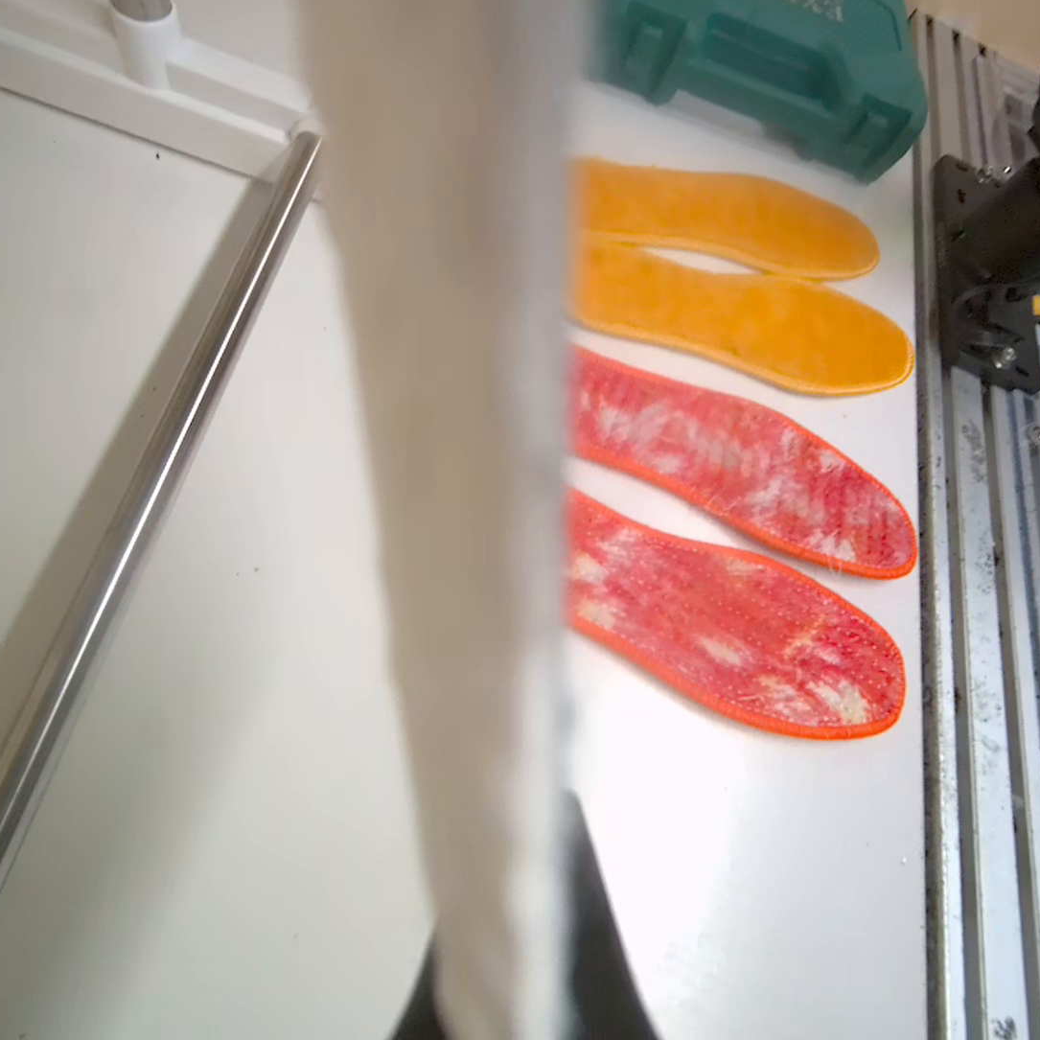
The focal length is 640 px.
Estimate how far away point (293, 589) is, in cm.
25.4
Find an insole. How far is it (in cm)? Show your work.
Pixel: (717, 618)
Edges: (568, 573), (904, 694)
Size in pixels = √((904 - 568)² + (694 - 573)²) = 357 px
Real size ≈ 16.8 cm
Distance = focal length × real size / size in pixels = 640 × 16.8 / 357 = 30.1 cm
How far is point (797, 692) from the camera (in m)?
0.285
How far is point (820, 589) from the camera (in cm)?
31.2
